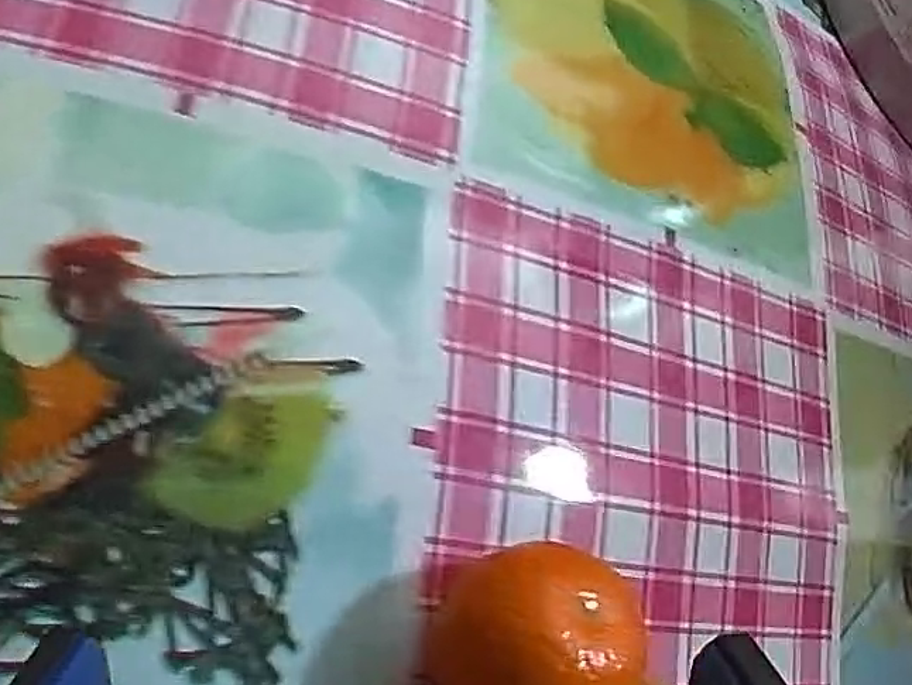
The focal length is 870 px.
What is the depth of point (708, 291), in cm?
21.2
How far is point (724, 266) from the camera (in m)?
0.217
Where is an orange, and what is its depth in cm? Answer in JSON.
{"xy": [538, 632], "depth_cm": 13.6}
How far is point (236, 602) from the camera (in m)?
0.149
